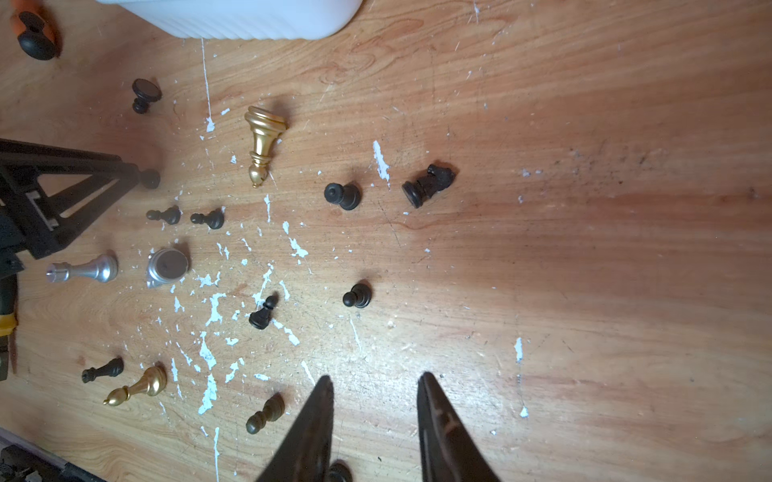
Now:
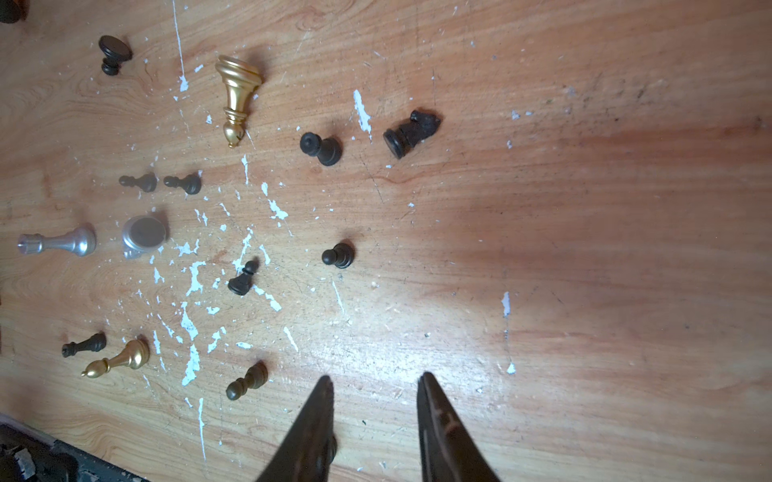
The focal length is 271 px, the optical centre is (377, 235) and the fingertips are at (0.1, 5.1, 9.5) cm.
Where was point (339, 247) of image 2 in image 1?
[358, 288]
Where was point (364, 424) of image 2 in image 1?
[380, 461]
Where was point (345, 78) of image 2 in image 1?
[365, 129]
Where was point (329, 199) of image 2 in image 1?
[348, 241]
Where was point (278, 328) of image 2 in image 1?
[296, 362]
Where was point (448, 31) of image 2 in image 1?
[462, 93]
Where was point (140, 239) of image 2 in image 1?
[164, 272]
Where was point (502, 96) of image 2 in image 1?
[513, 155]
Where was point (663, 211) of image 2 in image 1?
[666, 269]
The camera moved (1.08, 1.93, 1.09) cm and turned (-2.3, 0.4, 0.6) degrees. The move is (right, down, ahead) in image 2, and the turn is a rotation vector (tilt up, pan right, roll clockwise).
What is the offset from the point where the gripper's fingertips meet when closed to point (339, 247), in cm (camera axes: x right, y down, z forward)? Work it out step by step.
In image 1: (358, 288)
Lens distortion: small, but non-square pixels can throw off triangulation
Depth: about 18.0 cm
Right of the camera = (x - centre x) * depth / focal length = (339 - 377) * 18.0 / 271 = -2.5 cm
Down from the camera = (y - centre y) * depth / focal length = (247 - 235) * 18.0 / 271 = 0.8 cm
Offset = (right, down, depth) - fingertips = (-2.5, 0.8, 18.0) - (0.1, 5.1, 9.5) = (-2.6, -4.3, 8.5) cm
Would the fingertips close on that exact spot? no
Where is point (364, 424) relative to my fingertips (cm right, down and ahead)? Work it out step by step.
In image 1: (380, 461)
Lens distortion: small, but non-square pixels can throw off triangulation
Depth: about 18.2 cm
Right of the camera: about -0.8 cm
Down from the camera: about 11.9 cm
Offset = (right, down, depth) - fingertips = (-0.8, 11.9, 18.2) - (0.1, 5.1, 9.5) = (-0.9, 6.8, 8.7) cm
Would the fingertips close on that exact spot? no
